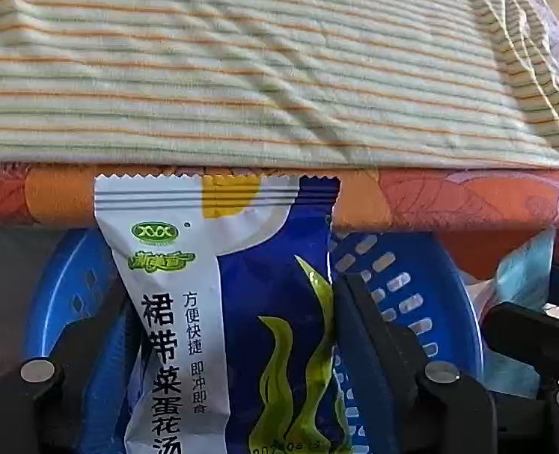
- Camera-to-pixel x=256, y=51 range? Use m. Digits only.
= 0.215
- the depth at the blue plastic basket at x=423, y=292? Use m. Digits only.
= 0.293
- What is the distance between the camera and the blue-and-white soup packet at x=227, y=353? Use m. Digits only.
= 0.106
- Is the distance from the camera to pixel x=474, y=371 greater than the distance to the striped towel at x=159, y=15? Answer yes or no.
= yes
